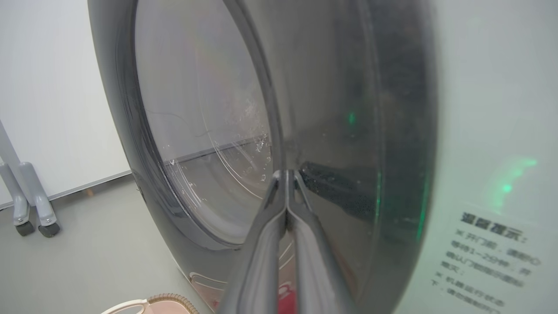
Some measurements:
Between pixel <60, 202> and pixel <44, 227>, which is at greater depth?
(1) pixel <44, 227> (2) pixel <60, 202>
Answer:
2
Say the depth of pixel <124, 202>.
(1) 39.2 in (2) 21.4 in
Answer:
1
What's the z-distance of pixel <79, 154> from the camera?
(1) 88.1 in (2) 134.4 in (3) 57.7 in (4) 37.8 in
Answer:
4
